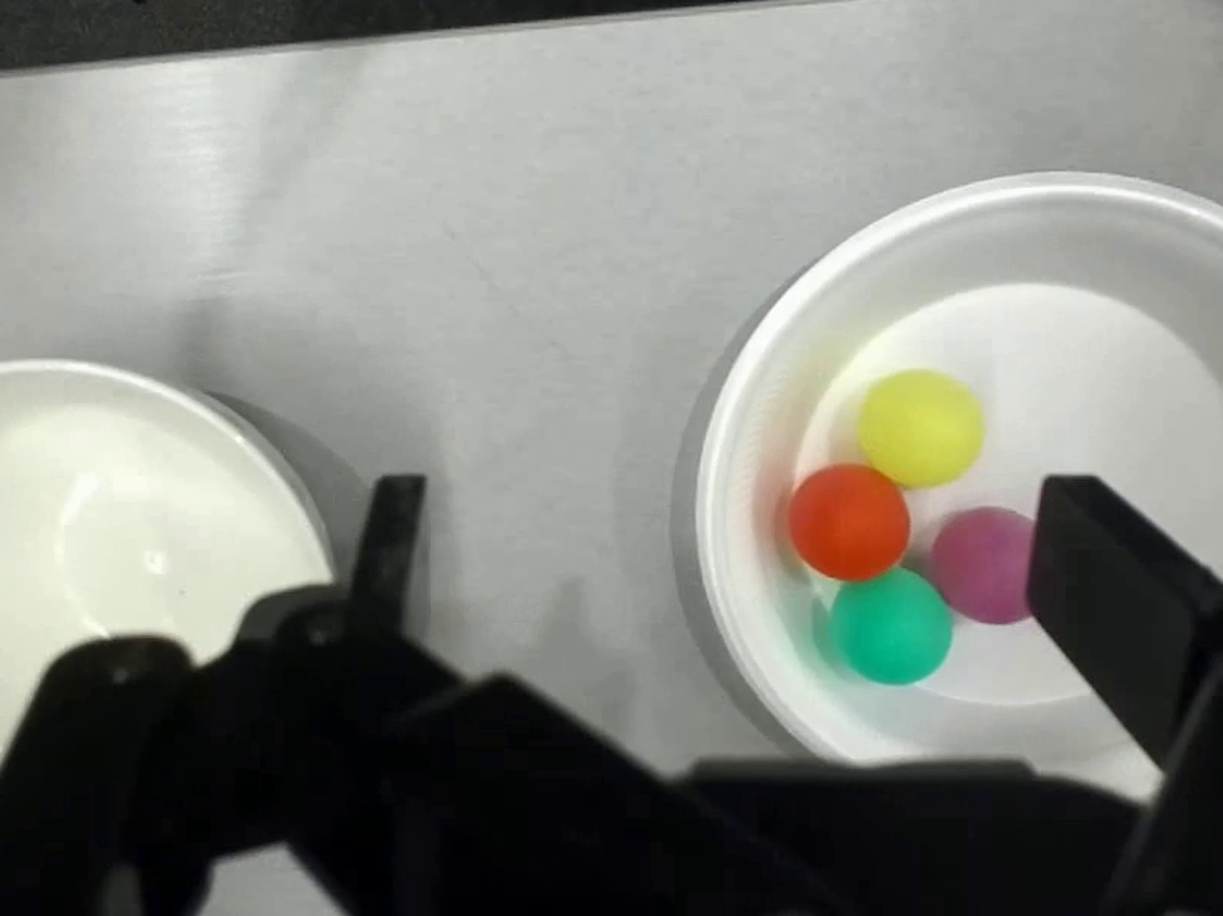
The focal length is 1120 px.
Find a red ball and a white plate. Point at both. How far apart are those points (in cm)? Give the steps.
Red ball: pixel (851, 524), depth ≈ 36.1 cm
White plate: pixel (1130, 391), depth ≈ 38.4 cm
Offset in the image plane ≈ 11.1 cm
Depth offset = 38.4 - 36.1 = 2.3 cm
Total distance = √(offset in the image plane² + depth offset²) = √(11.1² + 2.3²) = 11.3 cm
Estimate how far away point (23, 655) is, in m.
0.41
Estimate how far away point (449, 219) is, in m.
0.40
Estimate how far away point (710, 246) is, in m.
0.39
